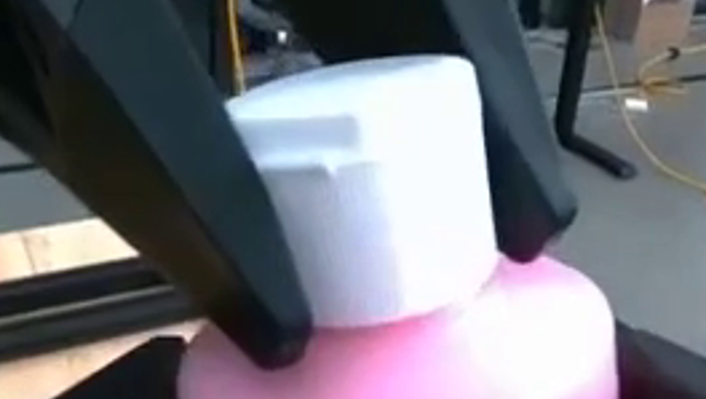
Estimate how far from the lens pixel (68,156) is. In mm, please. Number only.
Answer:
96
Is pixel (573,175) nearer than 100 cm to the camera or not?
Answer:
no
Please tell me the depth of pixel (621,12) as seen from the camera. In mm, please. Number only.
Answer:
4242
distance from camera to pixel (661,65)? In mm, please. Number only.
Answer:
4137
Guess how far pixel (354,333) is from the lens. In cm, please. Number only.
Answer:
8.6
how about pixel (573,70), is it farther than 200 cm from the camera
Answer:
yes
